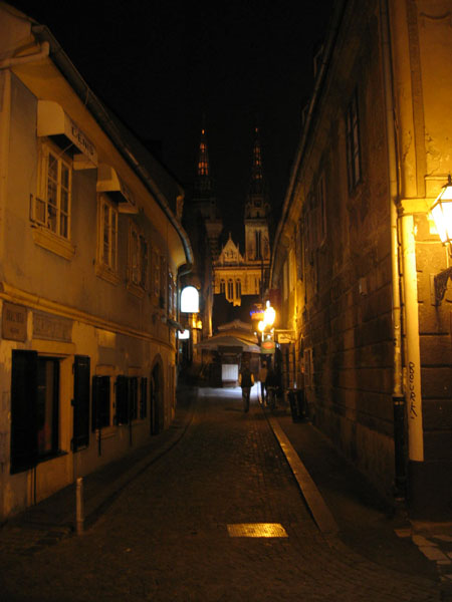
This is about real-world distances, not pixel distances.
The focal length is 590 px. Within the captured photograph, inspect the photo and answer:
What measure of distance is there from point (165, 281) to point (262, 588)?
14.4 m

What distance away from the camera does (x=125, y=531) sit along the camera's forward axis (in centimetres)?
723

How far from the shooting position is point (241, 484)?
33.0ft

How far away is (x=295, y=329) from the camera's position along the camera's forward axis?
70.3 ft

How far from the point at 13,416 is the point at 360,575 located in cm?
452

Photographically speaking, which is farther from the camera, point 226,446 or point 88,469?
point 226,446

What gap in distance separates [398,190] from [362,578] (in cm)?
491

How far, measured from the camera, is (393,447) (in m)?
7.98

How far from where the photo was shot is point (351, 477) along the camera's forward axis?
10055mm

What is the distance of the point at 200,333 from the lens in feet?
168

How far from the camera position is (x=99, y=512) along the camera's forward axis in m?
8.08

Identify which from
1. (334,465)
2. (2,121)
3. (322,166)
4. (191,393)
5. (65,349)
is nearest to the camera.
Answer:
(2,121)

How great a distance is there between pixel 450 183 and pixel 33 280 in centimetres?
574

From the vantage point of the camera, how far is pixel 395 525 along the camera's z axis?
289 inches

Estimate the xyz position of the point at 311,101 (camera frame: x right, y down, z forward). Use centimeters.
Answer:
(183, -426, 1252)

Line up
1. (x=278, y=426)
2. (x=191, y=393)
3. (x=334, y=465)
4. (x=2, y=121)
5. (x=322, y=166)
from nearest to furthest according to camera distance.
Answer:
(x=2, y=121) → (x=334, y=465) → (x=322, y=166) → (x=278, y=426) → (x=191, y=393)

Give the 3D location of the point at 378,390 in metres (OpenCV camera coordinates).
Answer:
(2.30, 1.36, 8.85)

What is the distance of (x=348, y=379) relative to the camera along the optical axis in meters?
11.2

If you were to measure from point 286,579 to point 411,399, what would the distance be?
3.04m

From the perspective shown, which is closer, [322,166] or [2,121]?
[2,121]

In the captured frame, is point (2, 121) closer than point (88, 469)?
Yes

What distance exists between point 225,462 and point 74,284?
4.92m

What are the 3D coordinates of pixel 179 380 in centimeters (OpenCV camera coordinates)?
(-293, 501, 3675)
